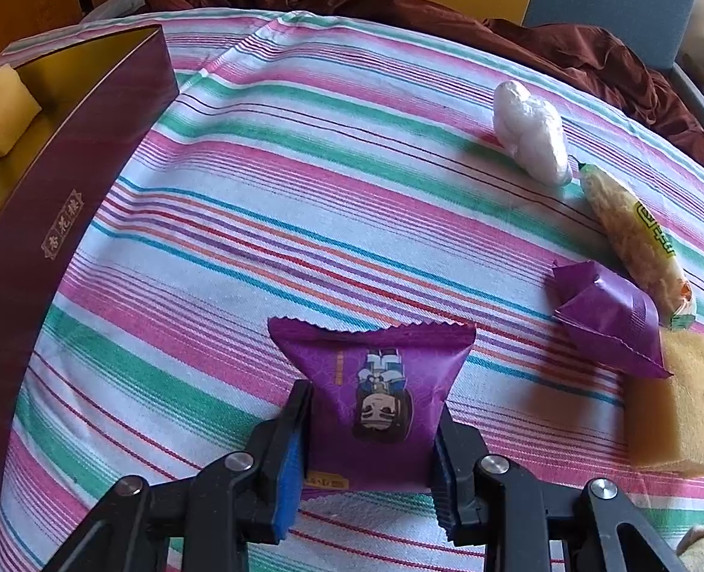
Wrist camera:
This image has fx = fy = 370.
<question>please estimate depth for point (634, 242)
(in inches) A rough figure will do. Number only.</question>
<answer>6</answer>
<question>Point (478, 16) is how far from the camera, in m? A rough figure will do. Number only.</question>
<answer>0.60</answer>
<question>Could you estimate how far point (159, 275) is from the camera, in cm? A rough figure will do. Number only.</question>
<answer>14</answer>
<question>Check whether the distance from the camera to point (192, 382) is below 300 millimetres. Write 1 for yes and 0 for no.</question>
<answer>1</answer>
